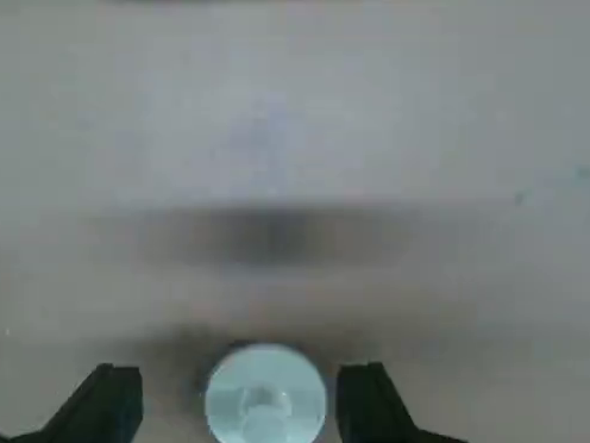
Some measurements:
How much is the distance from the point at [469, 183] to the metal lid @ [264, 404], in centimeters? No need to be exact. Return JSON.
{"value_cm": 15}
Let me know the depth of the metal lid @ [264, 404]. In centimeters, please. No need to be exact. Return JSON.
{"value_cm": 23}
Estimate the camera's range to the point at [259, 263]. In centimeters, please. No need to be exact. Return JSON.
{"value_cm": 23}
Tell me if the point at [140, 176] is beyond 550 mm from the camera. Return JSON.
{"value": false}
